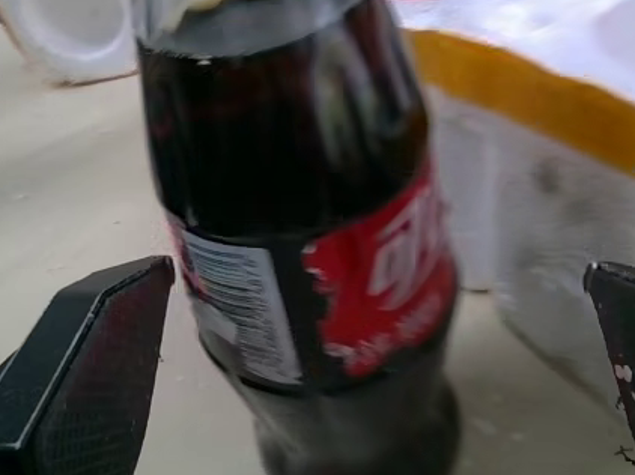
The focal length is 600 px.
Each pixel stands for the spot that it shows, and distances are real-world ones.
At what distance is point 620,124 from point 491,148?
0.036m

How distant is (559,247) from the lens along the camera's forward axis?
141 millimetres

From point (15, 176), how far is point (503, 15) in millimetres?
281

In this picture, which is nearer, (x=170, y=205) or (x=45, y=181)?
(x=170, y=205)

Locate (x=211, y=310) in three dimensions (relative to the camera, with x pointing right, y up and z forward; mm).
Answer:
(-19, -13, 108)

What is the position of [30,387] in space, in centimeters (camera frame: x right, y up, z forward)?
(-3.0, -1.6, 6.1)

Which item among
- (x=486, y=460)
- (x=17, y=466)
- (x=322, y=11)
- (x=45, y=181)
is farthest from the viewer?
(x=45, y=181)

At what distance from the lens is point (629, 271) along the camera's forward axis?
0.303 feet

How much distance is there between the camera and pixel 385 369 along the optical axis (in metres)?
0.114

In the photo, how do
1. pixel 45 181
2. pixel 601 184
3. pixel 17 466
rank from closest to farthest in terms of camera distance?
pixel 17 466
pixel 601 184
pixel 45 181

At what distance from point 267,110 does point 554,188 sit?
73 millimetres

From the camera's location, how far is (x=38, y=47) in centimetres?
37.7

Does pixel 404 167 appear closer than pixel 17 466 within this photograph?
No

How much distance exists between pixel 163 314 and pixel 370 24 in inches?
2.23

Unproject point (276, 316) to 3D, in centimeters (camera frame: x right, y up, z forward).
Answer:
(-0.7, -1.4, 10.3)

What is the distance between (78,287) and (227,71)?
38 millimetres

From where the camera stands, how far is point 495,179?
0.485ft

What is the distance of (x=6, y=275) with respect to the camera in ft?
0.847

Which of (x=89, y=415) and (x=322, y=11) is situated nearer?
(x=89, y=415)

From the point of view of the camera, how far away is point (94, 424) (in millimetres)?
68

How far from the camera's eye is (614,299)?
0.093m

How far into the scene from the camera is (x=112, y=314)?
7.4 centimetres
